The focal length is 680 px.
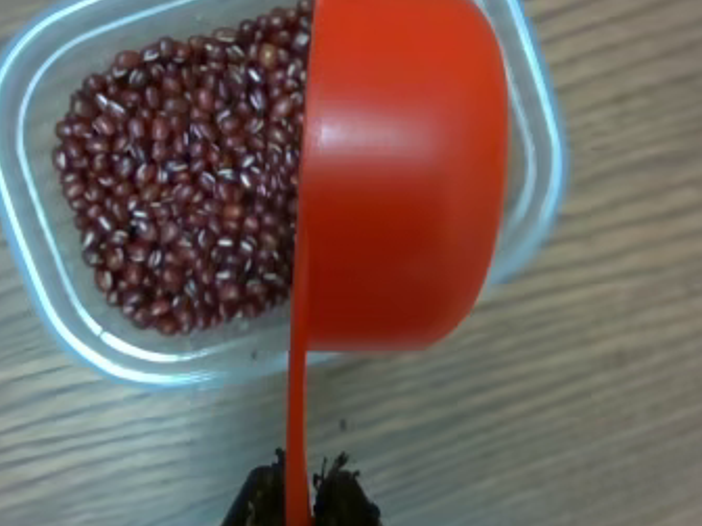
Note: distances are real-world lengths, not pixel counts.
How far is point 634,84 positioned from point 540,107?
10.4 cm

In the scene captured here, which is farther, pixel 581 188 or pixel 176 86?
pixel 581 188

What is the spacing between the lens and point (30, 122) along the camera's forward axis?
18.8 centimetres

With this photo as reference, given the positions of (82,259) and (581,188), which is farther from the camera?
(581,188)

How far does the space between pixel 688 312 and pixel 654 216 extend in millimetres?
42

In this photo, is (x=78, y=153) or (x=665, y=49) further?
(x=665, y=49)

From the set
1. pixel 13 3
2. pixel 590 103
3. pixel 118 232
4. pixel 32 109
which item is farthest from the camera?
pixel 590 103

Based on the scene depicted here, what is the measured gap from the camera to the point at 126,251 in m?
0.21

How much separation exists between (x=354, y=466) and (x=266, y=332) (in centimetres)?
8.0

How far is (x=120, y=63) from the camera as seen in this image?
0.670 feet

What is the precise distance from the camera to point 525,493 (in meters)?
0.28

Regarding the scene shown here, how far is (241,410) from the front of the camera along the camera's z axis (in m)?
0.26

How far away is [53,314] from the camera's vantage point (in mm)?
181

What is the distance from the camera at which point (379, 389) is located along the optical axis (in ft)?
0.88

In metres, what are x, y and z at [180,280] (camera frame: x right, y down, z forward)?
(-0.055, 0.006, 0.216)

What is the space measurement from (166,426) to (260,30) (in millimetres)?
151

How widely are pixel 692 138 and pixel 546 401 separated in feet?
0.41

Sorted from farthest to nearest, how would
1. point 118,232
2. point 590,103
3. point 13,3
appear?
point 590,103 → point 13,3 → point 118,232

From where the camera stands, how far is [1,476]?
251 millimetres

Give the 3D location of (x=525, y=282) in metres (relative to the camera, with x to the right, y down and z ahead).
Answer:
(0.070, 0.008, 0.276)

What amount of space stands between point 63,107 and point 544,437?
0.22 m

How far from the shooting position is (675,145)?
28.2 centimetres

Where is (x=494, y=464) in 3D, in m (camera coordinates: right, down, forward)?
(0.057, 0.081, 0.277)
